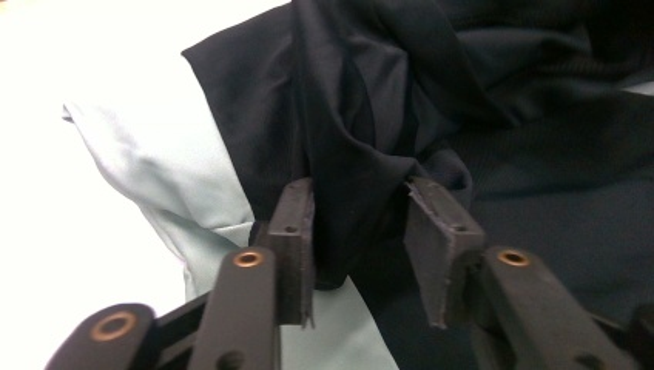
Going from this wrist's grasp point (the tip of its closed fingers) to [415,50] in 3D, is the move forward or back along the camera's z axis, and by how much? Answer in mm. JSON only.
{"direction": "forward", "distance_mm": 24}

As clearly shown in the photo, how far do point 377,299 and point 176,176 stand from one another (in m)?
0.097

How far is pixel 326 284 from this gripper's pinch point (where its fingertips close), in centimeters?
3.1

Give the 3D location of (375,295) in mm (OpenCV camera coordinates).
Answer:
(18, 42, 126)

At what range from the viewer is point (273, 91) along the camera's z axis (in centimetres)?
14.5

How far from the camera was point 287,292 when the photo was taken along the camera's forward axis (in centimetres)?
7.4

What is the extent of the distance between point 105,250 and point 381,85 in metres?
0.143

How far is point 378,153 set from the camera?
98mm

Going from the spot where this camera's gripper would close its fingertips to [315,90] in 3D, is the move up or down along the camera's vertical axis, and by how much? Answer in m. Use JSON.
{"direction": "up", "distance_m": 0.036}

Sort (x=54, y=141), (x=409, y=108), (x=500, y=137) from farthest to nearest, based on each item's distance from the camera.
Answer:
(x=54, y=141), (x=500, y=137), (x=409, y=108)

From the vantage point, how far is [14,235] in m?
0.158

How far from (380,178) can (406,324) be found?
0.059m

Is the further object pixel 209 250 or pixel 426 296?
pixel 209 250

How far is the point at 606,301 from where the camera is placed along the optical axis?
11.6 cm

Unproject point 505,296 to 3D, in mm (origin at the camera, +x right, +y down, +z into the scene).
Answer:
(31, 20, 58)

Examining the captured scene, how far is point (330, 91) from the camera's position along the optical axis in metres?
0.100

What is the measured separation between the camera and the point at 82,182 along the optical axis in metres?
0.177

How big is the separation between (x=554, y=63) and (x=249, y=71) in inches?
6.31

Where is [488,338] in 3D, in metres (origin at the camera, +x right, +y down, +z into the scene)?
(0.033, 0.031, 0.067)

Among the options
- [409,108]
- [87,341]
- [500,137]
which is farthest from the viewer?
[500,137]

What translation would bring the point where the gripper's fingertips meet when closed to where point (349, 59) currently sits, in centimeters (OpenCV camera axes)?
(-0.2, -5.2, 0.6)

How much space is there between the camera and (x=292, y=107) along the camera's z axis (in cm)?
13.9

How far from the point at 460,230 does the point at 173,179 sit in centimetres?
11.9

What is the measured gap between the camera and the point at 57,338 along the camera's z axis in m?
0.131

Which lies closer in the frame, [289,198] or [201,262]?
[289,198]

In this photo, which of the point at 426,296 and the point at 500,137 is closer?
the point at 426,296

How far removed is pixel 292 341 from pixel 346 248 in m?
0.054
